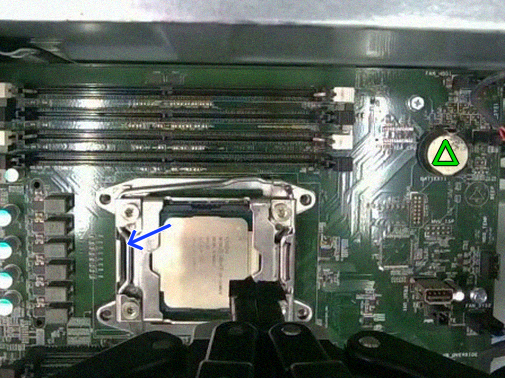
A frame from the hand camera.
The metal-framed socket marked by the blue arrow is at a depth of 0.209 metres.
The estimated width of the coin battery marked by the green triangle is 0.024 metres.
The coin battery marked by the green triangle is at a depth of 0.212 metres.
